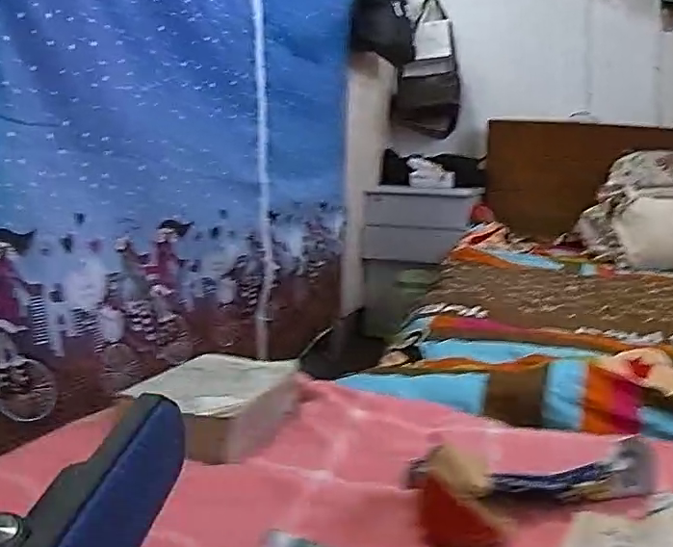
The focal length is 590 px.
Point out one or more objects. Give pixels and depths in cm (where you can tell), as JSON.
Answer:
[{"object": "bed", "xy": [644, 334]}, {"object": "blue wrapper", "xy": [553, 481], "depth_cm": 29.9}, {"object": "book", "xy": [230, 397], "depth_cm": 39.2}, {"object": "red wrapper", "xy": [456, 512], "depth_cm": 26.3}, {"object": "blue fabric wardrobe", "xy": [76, 161], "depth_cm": 80.6}]

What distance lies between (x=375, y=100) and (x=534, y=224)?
853mm

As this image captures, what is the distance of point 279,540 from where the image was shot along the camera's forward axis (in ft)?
0.774

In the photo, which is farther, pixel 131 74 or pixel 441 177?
pixel 441 177

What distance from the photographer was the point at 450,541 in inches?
10.41

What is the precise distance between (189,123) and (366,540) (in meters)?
0.913

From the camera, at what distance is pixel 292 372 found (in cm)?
46.0

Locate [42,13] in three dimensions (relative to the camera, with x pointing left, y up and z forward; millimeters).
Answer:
(422, 345, 693)

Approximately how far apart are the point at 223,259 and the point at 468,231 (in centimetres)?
126.5

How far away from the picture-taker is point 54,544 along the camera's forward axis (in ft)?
0.228

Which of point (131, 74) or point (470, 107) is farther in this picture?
point (470, 107)

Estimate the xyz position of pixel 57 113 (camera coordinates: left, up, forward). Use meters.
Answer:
(0.406, 0.218, 0.758)

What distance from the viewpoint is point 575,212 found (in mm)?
2338

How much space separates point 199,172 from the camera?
3.574 feet

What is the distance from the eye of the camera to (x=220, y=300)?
1.203 metres

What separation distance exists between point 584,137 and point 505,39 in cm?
60.1

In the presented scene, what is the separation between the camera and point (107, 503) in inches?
3.28

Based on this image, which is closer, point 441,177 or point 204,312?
point 204,312
